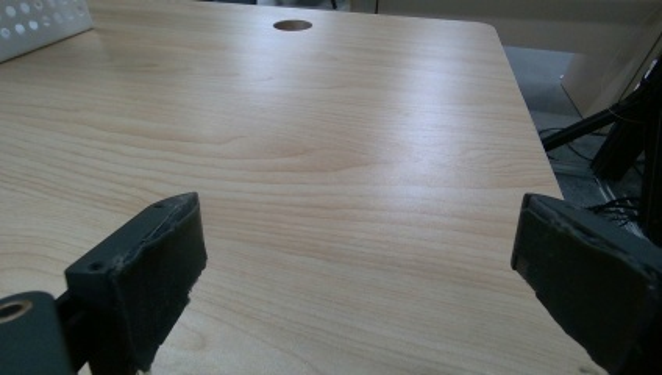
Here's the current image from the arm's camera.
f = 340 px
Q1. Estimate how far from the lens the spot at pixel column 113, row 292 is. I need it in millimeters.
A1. 58

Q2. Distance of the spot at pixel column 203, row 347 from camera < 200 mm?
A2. yes

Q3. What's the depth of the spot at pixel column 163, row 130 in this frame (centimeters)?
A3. 23.8

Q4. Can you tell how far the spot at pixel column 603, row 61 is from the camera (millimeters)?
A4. 1718

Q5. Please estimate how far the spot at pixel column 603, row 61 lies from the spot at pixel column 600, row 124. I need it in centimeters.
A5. 68.5

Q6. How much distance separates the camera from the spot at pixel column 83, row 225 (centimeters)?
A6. 17.0

